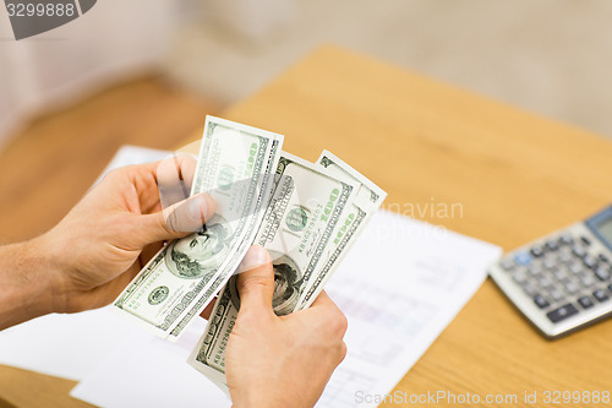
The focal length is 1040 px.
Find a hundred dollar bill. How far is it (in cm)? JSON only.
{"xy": [285, 246], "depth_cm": 68.6}
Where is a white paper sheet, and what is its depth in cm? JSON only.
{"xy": [371, 300], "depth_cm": 76.6}
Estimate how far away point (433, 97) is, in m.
0.944
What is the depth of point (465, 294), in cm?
76.5
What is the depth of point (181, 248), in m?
0.710
